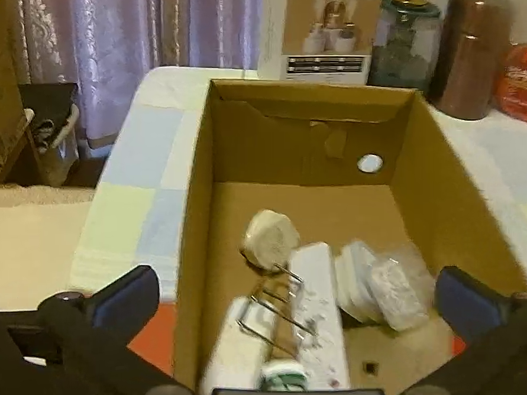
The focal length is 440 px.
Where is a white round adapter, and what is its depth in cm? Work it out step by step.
Position in the image: (272, 240)
Endpoints: (254, 266), (285, 214)
Apparent size = √((285 - 254)² + (266 - 214)²) = 61 px
Physical size ≈ 5.4 cm
Distance from the camera = focal length · physical size / apparent size = 440 · 5.4 / 61 = 39.0 cm
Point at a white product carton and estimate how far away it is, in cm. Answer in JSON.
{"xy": [319, 33], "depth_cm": 56.0}
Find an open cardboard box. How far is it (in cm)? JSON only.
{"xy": [452, 190], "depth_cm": 36.3}
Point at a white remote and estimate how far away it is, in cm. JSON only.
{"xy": [319, 308], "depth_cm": 35.2}
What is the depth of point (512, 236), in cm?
47.2
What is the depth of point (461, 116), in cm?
67.5
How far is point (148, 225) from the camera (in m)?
0.432
